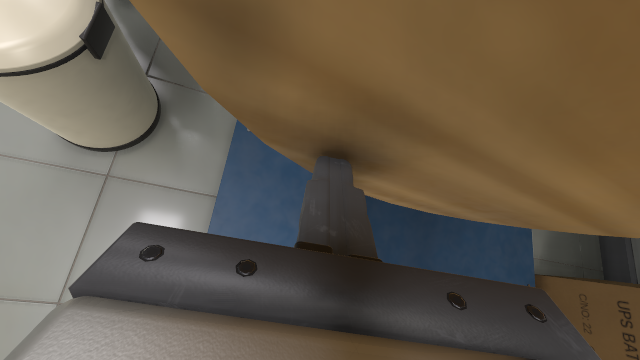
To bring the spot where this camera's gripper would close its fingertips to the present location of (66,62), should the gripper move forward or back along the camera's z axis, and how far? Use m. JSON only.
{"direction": "forward", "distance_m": 0.228}

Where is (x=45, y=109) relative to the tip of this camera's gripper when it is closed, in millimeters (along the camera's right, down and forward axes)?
(-485, -118, 293)

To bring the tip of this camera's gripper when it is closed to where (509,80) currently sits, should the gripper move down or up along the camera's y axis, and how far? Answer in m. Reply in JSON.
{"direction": "up", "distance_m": 0.023}

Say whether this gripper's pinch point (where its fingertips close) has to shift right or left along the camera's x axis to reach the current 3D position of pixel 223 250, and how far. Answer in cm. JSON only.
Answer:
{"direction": "left", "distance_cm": 2.9}

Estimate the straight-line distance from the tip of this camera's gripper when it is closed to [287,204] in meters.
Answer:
0.61

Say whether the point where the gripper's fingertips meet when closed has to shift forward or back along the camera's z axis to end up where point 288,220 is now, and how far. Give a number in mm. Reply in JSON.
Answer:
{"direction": "forward", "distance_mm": 591}

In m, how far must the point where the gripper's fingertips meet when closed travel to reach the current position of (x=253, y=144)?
0.65

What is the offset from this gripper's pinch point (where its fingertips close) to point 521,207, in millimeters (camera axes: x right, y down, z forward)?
(142, 25, 36)

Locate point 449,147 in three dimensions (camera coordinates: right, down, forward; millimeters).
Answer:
(57, -14, 113)

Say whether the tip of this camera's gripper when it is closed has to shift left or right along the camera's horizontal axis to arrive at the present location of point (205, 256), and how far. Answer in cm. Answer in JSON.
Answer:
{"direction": "left", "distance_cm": 3.2}

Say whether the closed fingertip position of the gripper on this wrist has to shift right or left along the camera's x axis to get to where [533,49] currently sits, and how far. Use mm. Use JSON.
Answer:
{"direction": "right", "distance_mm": 43}

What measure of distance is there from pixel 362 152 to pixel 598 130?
8.6cm

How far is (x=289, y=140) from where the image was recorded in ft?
0.44

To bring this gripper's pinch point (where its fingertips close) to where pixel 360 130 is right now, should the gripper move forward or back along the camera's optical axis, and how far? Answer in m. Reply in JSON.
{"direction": "back", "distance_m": 0.042}

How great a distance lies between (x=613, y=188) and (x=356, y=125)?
0.14 m

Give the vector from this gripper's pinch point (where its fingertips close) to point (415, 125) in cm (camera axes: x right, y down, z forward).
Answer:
(3.1, -1.7, -5.3)

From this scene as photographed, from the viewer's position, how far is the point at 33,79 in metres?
0.38

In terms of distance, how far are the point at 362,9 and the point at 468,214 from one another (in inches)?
9.21

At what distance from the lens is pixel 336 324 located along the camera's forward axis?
5.1 cm

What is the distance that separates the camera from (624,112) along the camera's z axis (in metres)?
0.07
